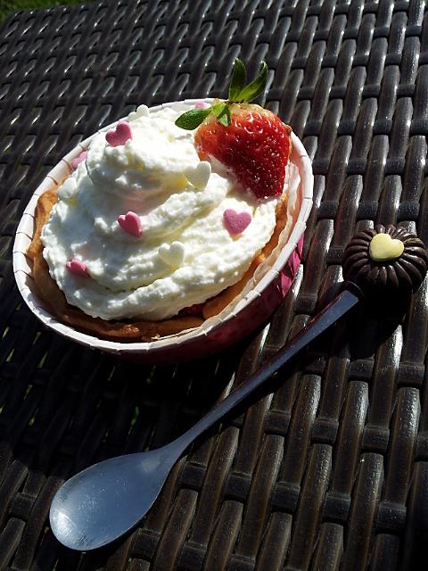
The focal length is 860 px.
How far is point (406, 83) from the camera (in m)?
0.290
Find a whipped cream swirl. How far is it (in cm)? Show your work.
Location: (164, 219)
Edge pixels: (45, 251), (276, 201)
Size in pixels = √((276 - 45)² + (251 - 201)²) = 236 px
Physical size ≈ 6.6 cm
Depth = focal length × physical size / size in pixels = 860 × 6.6 / 236 = 24.1 cm
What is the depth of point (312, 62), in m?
0.314
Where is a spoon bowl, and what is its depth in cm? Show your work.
Location: (109, 498)
Edge pixels: (55, 534), (175, 451)
Size in pixels = √((175 - 55)² + (534 - 451)²) = 146 px
Physical size ≈ 4.0 cm
Depth = focal length × physical size / size in pixels = 860 × 4.0 / 146 = 23.6 cm
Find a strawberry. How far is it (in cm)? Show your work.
Location: (243, 136)
Edge pixels: (234, 62), (275, 196)
Size in pixels = √((275 - 234)² + (196 - 62)²) = 140 px
Physical size ≈ 4.0 cm
Depth = focal length × physical size / size in pixels = 860 × 4.0 / 140 = 24.6 cm
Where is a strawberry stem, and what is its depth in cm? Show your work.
Location: (233, 97)
Edge pixels: (181, 128), (267, 70)
Size in pixels = √((267 - 181)² + (128 - 70)²) = 104 px
Physical size ≈ 2.9 cm
Depth = focal length × physical size / size in pixels = 860 × 2.9 / 104 = 24.0 cm
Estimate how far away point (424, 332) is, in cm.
24.0
